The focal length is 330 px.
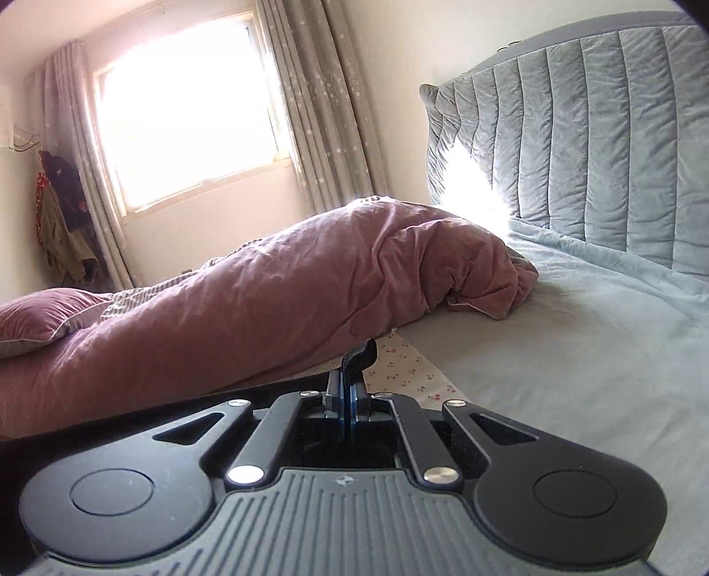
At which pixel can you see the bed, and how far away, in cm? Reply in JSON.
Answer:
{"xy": [576, 355], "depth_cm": 41.3}

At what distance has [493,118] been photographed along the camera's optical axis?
36.55 inches

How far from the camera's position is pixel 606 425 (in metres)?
0.285

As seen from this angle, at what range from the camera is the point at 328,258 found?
2.075ft

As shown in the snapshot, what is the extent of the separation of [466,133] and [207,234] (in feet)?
6.048

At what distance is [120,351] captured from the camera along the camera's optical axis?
1.630 feet

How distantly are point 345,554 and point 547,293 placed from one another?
701mm

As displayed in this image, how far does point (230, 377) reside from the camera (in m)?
0.563

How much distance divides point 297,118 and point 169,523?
232.0cm

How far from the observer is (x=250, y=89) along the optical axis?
74.29 inches

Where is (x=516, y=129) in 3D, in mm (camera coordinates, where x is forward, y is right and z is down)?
(834, 543, -552)

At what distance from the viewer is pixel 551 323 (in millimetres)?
504

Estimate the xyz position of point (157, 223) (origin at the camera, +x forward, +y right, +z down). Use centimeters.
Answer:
(208.5, -138.1, -58.9)

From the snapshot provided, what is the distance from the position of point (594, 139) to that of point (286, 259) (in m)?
0.799

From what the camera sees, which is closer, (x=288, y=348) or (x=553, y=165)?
(x=288, y=348)

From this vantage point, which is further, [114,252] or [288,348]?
[114,252]

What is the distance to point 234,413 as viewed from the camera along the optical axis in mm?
80

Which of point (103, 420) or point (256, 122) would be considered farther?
point (256, 122)
